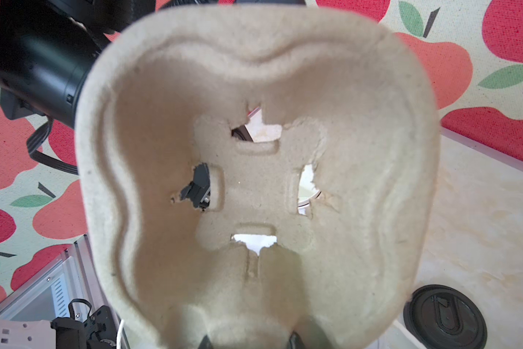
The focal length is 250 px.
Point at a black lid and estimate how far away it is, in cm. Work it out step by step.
Position in the image: (444, 321)
Edges: (425, 345), (469, 299)
Size in pixels = √((469 - 425)² + (345 - 299)²) = 64 px
Physical size ≈ 8.4 cm
Distance from the camera = focal length × physical size / size in pixels = 250 × 8.4 / 64 = 32.8 cm
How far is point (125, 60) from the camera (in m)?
0.07
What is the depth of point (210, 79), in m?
0.07
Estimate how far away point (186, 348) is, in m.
0.09
